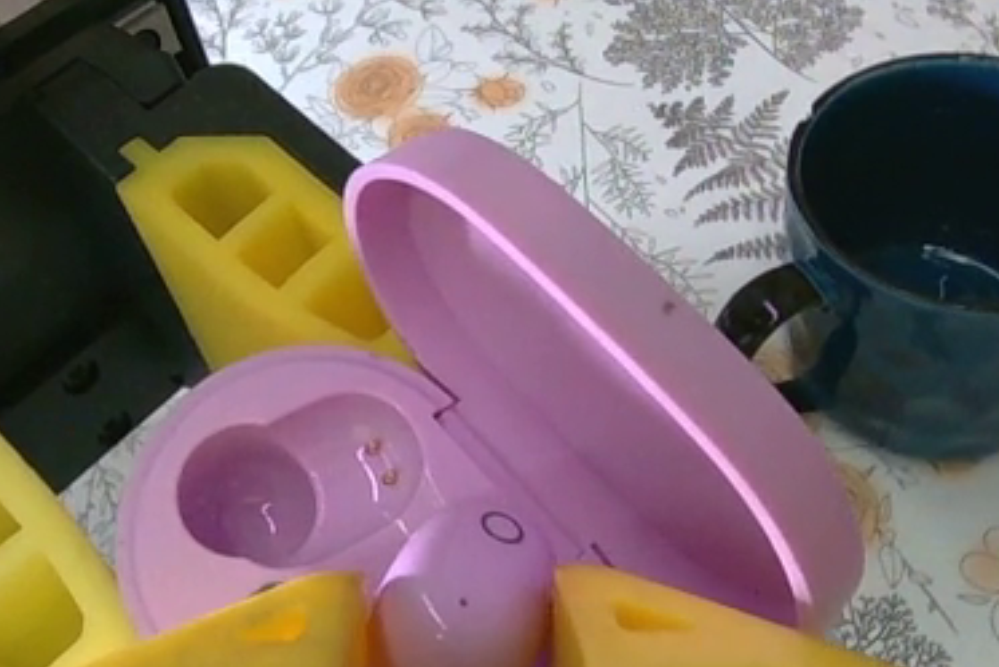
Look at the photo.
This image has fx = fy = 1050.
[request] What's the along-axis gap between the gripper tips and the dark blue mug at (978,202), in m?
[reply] 0.220 meters
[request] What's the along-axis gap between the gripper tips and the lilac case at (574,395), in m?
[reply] 0.027 meters
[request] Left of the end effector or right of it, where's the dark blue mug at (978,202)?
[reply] right
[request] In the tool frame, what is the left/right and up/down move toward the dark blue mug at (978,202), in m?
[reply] right: 0.163 meters, down: 0.057 meters
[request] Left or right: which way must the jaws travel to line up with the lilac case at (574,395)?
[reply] right
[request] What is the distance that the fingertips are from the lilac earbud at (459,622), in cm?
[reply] 1.0 centimeters
